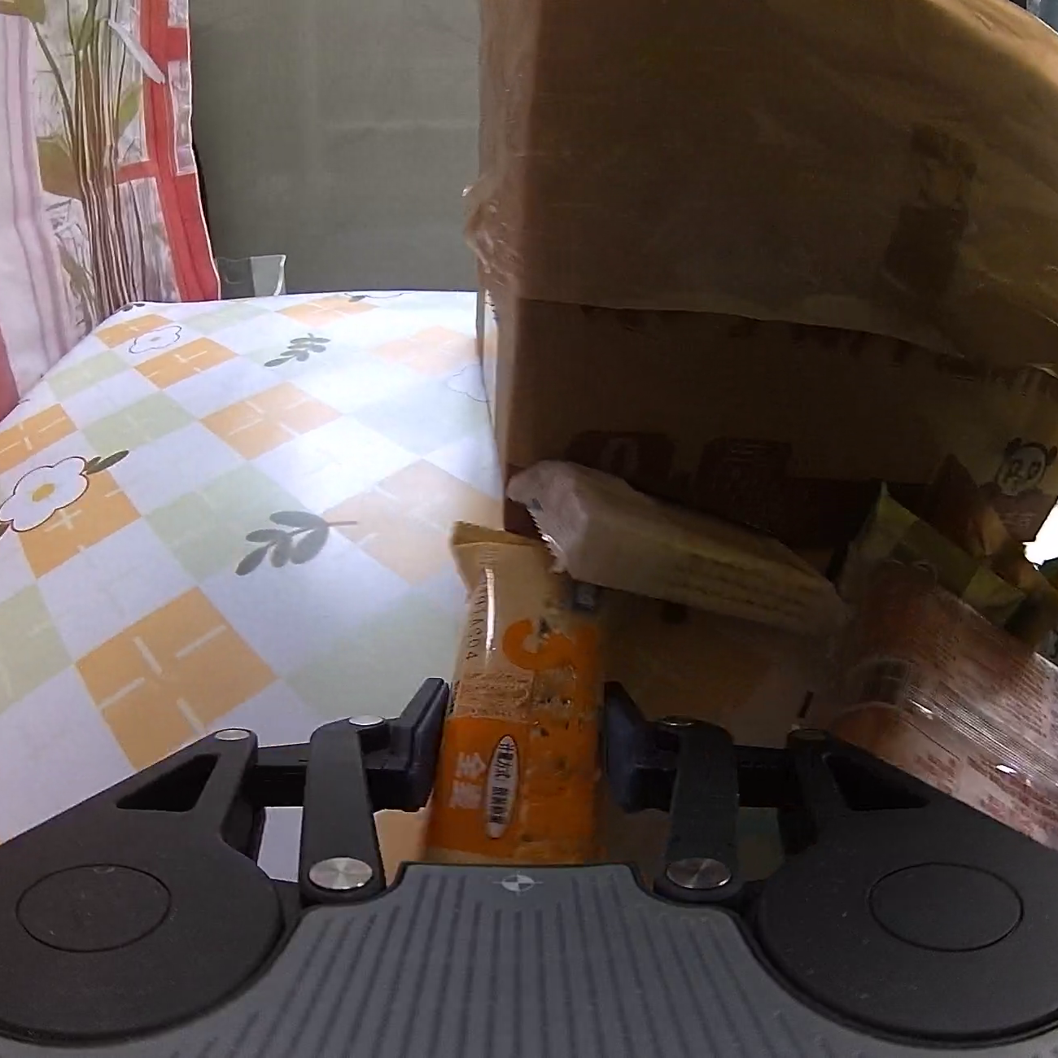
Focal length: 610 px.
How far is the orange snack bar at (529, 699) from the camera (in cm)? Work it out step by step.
Physical size ~ 3.2 cm
Endpoints: (452, 693), (601, 706)
Size in the image = sqrt((601 - 452)**2 + (706 - 693)**2) = 150 px
Depth = focal length * physical size / size in the image = 610 * 3.2 / 150 = 13.0 cm
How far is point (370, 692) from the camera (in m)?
0.170
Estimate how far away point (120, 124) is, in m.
0.372
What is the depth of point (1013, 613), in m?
0.147
